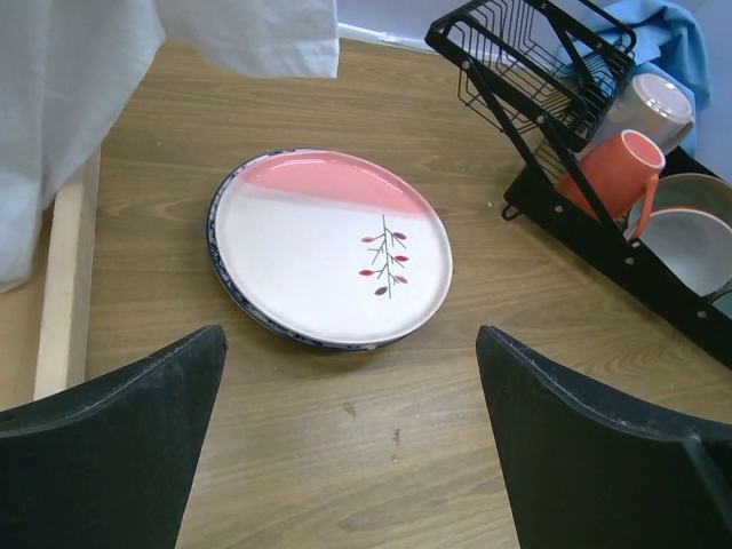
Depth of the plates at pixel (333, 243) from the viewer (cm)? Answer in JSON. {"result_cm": 38.9}
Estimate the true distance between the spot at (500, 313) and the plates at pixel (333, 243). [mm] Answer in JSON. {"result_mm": 196}
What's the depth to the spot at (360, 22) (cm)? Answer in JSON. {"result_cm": 66.0}
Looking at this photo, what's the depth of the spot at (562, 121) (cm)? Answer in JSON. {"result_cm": 44.6}
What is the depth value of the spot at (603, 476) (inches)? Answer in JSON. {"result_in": 2.8}
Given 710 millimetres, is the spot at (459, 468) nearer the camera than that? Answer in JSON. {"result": true}
